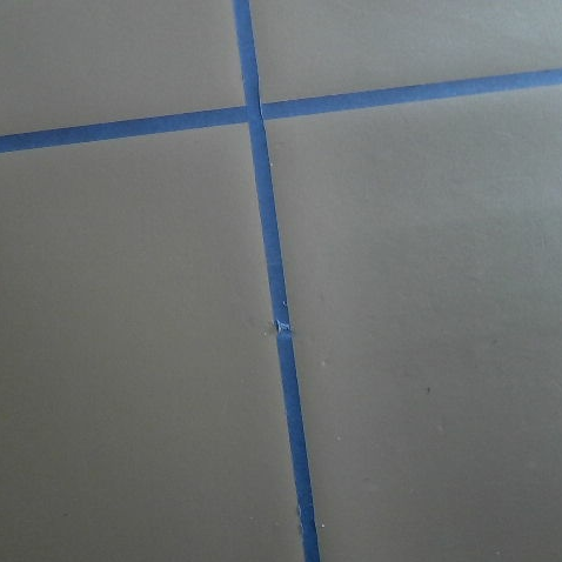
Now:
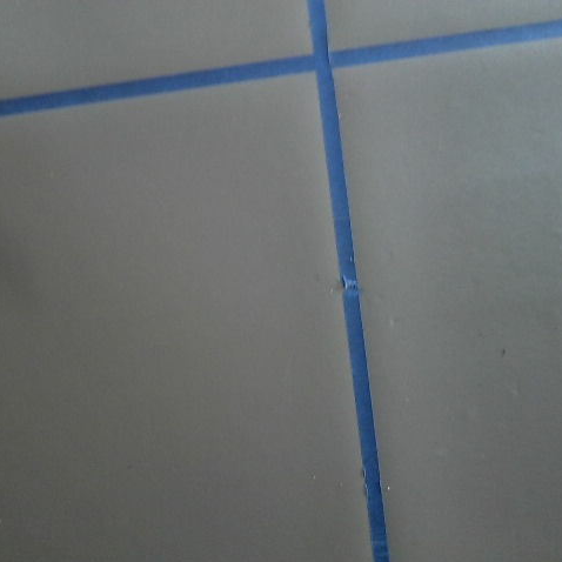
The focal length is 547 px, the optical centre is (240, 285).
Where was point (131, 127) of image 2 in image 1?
[66, 173]
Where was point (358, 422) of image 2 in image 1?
[292, 461]
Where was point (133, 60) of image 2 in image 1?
[68, 108]
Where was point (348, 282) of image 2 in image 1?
[281, 325]
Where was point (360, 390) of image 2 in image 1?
[294, 430]
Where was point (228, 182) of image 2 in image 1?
[164, 228]
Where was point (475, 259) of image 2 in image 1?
[401, 302]
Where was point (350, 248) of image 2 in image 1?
[283, 292]
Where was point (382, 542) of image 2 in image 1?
out of view
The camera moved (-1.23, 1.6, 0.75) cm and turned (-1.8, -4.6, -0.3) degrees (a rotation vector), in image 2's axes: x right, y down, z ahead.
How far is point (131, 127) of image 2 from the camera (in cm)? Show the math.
Same point in image 1: (66, 173)
Lens distortion: small
Corrected for the turn = (66, 173) rotated by (1.8, 4.6, 0.3) degrees = (113, 157)
Disparity in y = 157 - 127 = 30 px
Pixels from centre = 157 - 285 = -128 px
Depth = (focal length * move down - pixels from centre * move ahead) / disparity = (547 * 1.6 - (-128) * 0.75) / 30 = (875.2 - (-96)) / 30 = 971.2 / 30 = 32.4 cm
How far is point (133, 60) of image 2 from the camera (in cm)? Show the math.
Same point in image 1: (68, 108)
Lens distortion: small
Corrected for the turn = (68, 108) rotated by (1.8, 4.6, 0.3) degrees = (115, 92)
Disparity in y = 92 - 60 = 32 px
Pixels from centre = 92 - 285 = -193 px
Depth = (focal length * move down - pixels from centre * move ahead) / disparity = (547 * 1.6 - (-193) * 0.75) / 32 = (875.2 - (-144.75)) / 32 = 1019.95 / 32 = 31.9 cm
